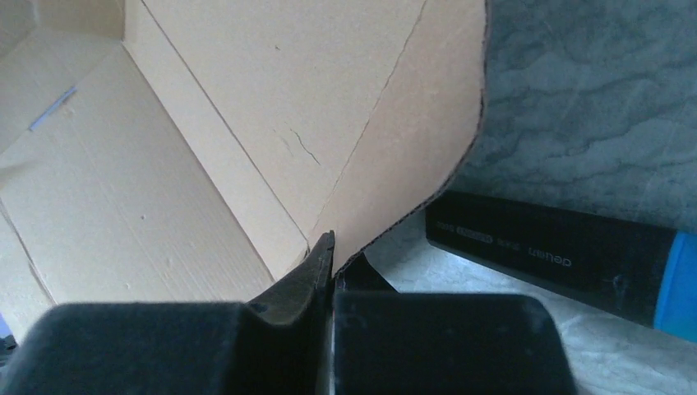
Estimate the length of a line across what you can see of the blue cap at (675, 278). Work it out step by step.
Real size ~ 2.5 cm
Edge pixels: (675, 235), (675, 335)
Apparent size = 335 - 235 = 100 px
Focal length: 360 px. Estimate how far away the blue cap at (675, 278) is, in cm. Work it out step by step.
Depth = focal length * real size / apparent size = 360 * 2.5 / 100 = 9.0 cm
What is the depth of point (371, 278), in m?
0.092
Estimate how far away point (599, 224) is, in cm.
9.7
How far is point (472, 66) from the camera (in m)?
0.118
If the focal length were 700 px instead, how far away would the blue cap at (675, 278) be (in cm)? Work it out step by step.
Depth = focal length * real size / apparent size = 700 * 2.5 / 100 = 17.5 cm
